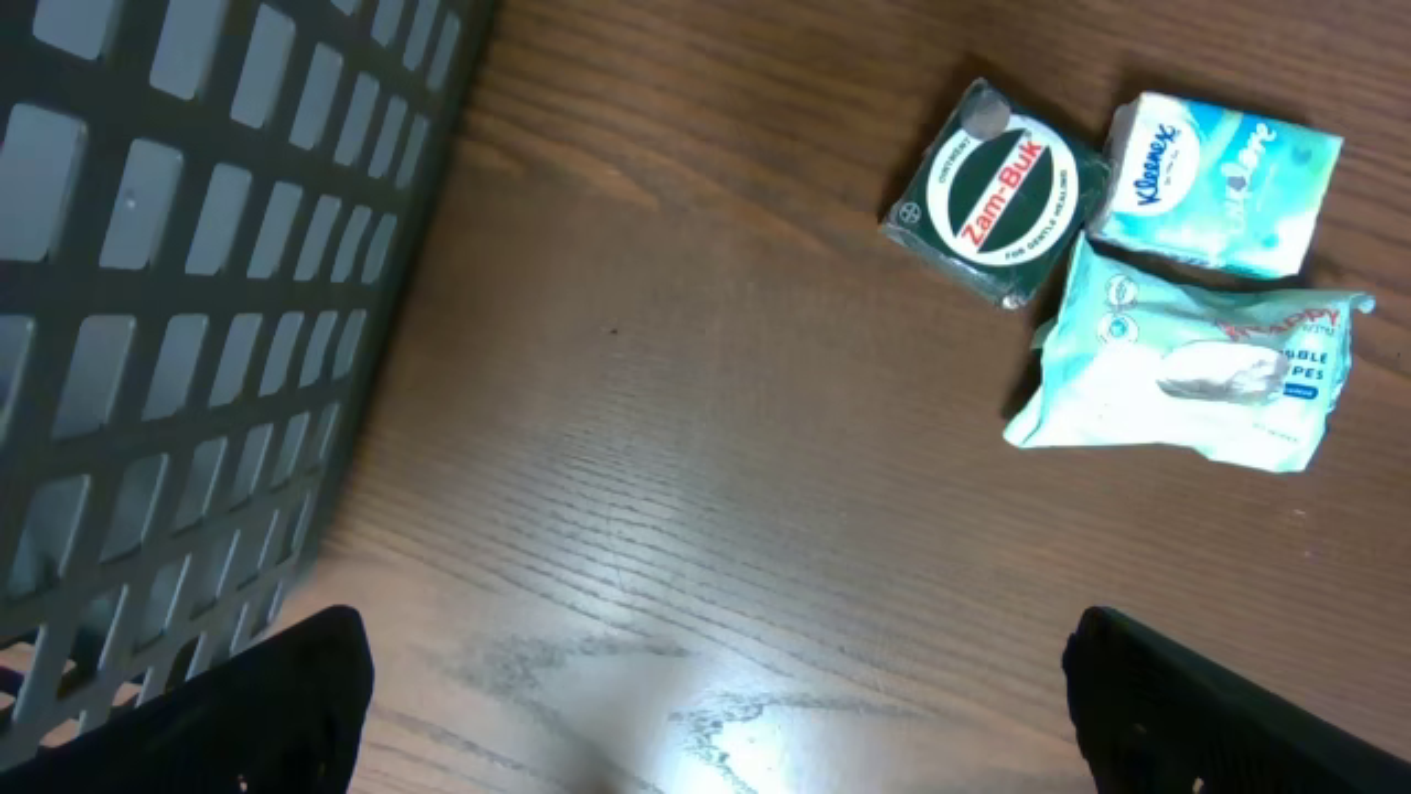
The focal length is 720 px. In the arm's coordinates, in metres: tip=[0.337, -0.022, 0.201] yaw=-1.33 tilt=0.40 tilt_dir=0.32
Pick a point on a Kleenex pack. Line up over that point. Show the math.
Kleenex pack: pixel (1222, 173)
Spot straight below the gripper: (726, 448)
Gap right in the picture ≈ 0.180 m
Gap up in the picture ≈ 0.107 m
Picture right, in the arm's axes = (cos(yaw), sin(yaw)) = (cos(-1.33), sin(-1.33)) = (0.238, -0.971)
Picture up, in the arm's axes = (-sin(yaw), cos(yaw)) = (0.971, 0.238)
Move = gap right × picture right + gap up × picture up = 0.180 × (0.238, -0.971) + 0.107 × (0.971, 0.238) = (0.147, -0.149) m
New position = tip + move = (0.337, -0.022) + (0.147, -0.149) = (0.484, -0.171) m
Length of the move = √(0.147² + (-0.149)²) = 0.209 m
Already lined up (within 0.02 m)? 0.209 ≥ 0.02, so no
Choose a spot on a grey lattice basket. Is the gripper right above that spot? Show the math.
Grey lattice basket: pixel (228, 124)
Spot straight below the gripper: (726, 448)
Gap right in the picture ≈ -0.107 m
Gap up in the picture ≈ 0.089 m
Picture right, in the arm's axes = (cos(yaw), sin(yaw)) = (cos(-1.33), sin(-1.33)) = (0.238, -0.971)
Picture up, in the arm's axes = (-sin(yaw), cos(yaw)) = (0.971, 0.238)
Move = gap right × picture right + gap up × picture up = -0.107 × (0.238, -0.971) + 0.089 × (0.971, 0.238) = (0.061, 0.125) m
New position = tip + move = (0.337, -0.022) + (0.061, 0.125) = (0.398, 0.103) m
Length of the move = √(0.061² + 0.125²) = 0.139 m
Lined up (within 0.02 m)? 0.139 ≥ 0.02, so no
